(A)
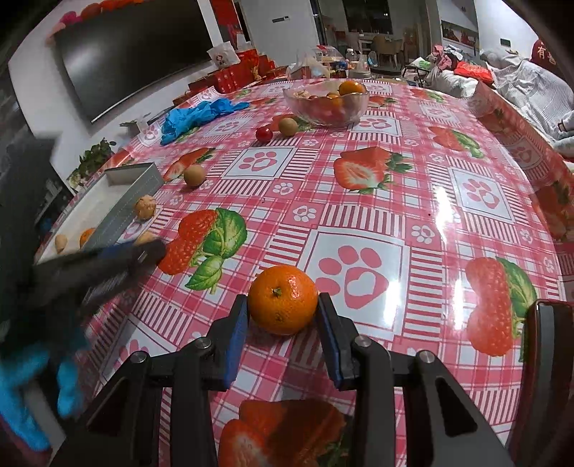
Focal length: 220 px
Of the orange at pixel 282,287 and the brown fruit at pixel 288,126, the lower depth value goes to the orange.
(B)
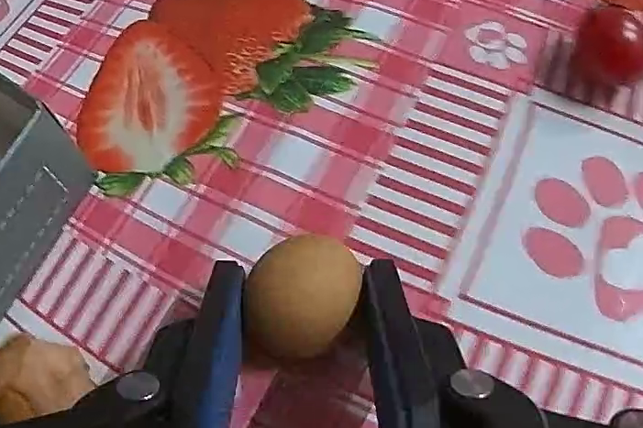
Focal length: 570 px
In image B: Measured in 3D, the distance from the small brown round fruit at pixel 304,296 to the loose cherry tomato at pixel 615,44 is 109 millimeters.
